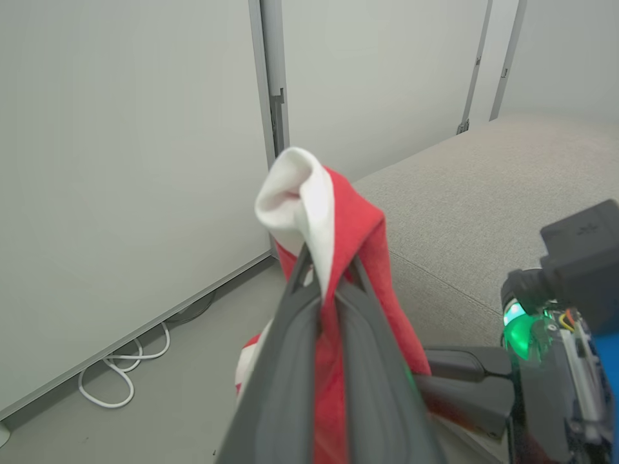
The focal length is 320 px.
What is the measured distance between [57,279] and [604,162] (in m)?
1.117

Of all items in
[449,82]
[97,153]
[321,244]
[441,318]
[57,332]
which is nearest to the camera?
[321,244]

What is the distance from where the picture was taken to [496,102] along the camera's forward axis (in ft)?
4.221

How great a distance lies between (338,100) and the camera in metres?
0.847

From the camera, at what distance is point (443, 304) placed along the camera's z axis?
0.414 metres

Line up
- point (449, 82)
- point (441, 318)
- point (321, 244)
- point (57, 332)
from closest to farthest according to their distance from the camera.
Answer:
point (321, 244) → point (441, 318) → point (57, 332) → point (449, 82)

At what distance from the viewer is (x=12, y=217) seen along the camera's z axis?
48.9 centimetres

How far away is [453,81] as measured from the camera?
1.227 meters

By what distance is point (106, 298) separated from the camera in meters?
0.643

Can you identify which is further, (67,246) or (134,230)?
(134,230)

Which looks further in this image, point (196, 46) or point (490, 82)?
point (490, 82)

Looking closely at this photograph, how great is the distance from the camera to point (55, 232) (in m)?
0.537

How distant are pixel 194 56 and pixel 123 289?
1.545 ft

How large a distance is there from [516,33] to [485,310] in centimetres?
127.5

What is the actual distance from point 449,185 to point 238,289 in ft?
2.035

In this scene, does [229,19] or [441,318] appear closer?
[441,318]

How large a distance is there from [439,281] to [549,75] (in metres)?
1.174

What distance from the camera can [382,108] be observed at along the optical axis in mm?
992

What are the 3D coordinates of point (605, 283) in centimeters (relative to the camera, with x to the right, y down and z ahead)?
(9.2, 1.6, 8.9)

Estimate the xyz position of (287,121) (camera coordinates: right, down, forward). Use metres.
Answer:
(-0.052, -0.271, 0.770)

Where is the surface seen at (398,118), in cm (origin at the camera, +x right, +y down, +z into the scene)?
(31.6, -40.1, 107.9)

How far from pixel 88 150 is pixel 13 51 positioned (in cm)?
15.5

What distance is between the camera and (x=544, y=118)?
0.981 m
